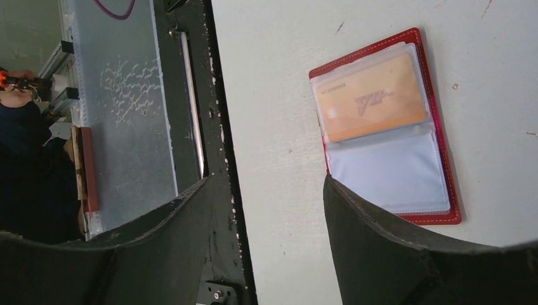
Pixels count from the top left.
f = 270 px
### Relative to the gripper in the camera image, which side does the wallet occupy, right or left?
right

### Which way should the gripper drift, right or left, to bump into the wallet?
right

